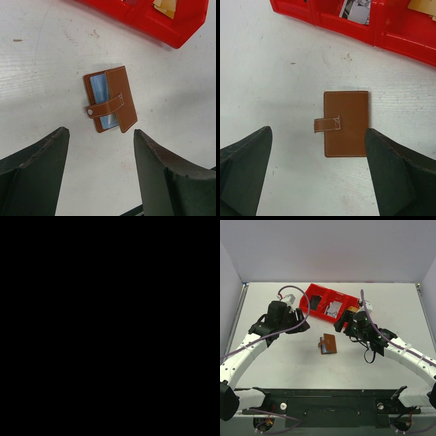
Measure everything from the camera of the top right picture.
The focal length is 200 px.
- Does the end effector need a leftward or rightward shift to align with the red three-compartment tray seen at (420, 43)?
- right
- What's the z-distance of the red three-compartment tray seen at (420, 43) from the camera (inches)?
- 9.8 inches
- What's the depth of the printed card seen at (355, 9) in this frame (inches)?
- 13.1 inches
- to reach the printed card seen at (355, 9) do the jaws go right? (yes/no)
- yes
